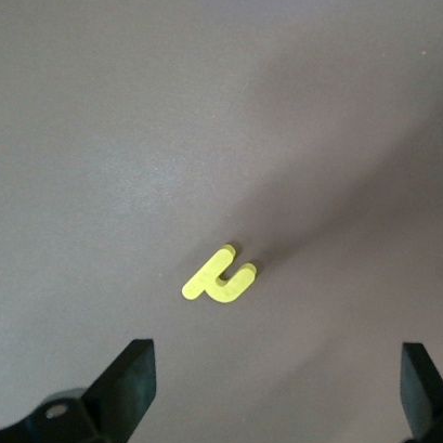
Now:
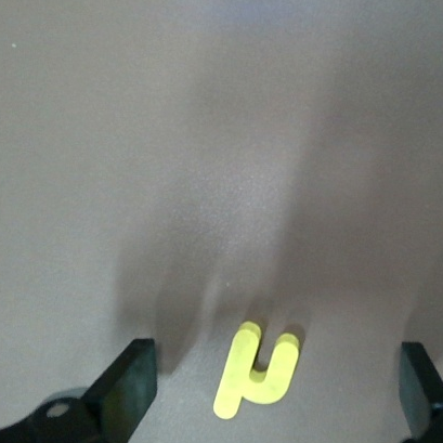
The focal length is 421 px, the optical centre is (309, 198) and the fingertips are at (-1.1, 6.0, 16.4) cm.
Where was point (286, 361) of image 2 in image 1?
[243, 280]
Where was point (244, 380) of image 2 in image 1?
[210, 280]
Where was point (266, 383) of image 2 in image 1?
[224, 288]
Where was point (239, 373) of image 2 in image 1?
[210, 274]
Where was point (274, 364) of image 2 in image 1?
[235, 279]
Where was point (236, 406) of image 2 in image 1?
[198, 294]
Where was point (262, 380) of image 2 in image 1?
[222, 286]
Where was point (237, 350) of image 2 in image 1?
[215, 260]
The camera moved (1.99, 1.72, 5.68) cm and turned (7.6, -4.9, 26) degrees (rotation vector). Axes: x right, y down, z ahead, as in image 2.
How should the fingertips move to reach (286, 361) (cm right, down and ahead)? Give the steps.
Match in image 1: (243, 280)
Lens distortion: small
Without the rotation = (243, 280) rotated by (-7.6, 4.9, -26) degrees = (333, 351)
Parallax in x = 333 − 286 = 47 px
Pixels from centre = 333 − 309 = 24 px
Depth = (focal length × move right − pixels from centre × move ahead) ÷ parallax = (421 × 1.99 − 24 × 5.68) ÷ 47 = (837.79 − 136.32) ÷ 47 = 701.47 ÷ 47 = 14.9 cm
Right of the camera = (x − centre x) × depth ÷ focal length = (286 − 309) × 14.9 ÷ 421 = -0.8 cm
Down from the camera = (y − centre y) × depth ÷ focal length = (361 − 198) × 14.9 ÷ 421 = 5.8 cm
From the fingertips = (right, down, depth) − fingertips = (-0.8, 5.8, 14.9) − (-1.1, 6.0, 16.4) = (0.3, -0.2, -1.5) cm
Would the fingertips close on that exact spot? yes
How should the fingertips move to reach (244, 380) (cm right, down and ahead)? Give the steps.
Match in image 1: (210, 280)
Lens distortion: small
Without the rotation = (210, 280) rotated by (-7.6, 4.9, -26) degrees = (303, 365)
Parallax in x = 303 − 244 = 59 px
Pixels from centre = 303 − 309 = -6 px
Depth = (focal length × move right − pixels from centre × move ahead) ÷ parallax = (421 × 1.99 − (-6) × 5.68) ÷ 59 = (837.79 − (-34.08)) ÷ 59 = 871.87 ÷ 59 = 14.8 cm
Right of the camera = (x − centre x) × depth ÷ focal length = (244 − 309) × 14.8 ÷ 421 = -2.3 cm
Down from the camera = (y − centre y) × depth ÷ focal length = (380 − 198) × 14.8 ÷ 421 = 6.4 cm
From the fingertips = (right, down, depth) − fingertips = (-2.3, 6.4, 14.8) − (-1.1, 6.0, 16.4) = (-1.2, 0.4, -1.6) cm
Would the fingertips close on that exact spot? yes
